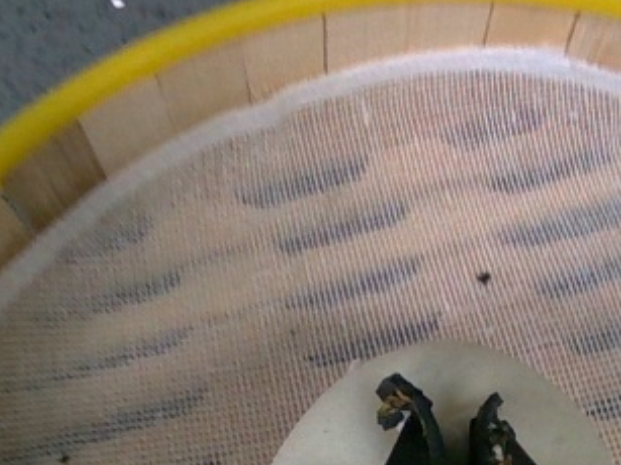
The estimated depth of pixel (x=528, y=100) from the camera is 7 in.
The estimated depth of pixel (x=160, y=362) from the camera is 6 in.
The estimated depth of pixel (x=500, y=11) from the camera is 6 in.
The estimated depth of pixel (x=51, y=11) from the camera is 10 in.
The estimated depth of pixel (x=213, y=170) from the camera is 7 in.
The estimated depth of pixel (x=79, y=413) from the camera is 6 in.
